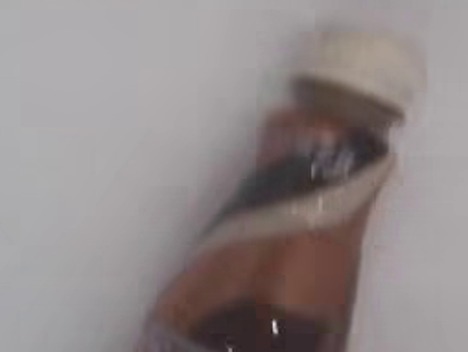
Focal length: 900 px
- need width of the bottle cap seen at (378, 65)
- Approximately 1.7 cm.
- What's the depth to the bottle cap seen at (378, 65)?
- Approximately 23.6 cm.
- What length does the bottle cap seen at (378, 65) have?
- Approximately 3.3 cm.
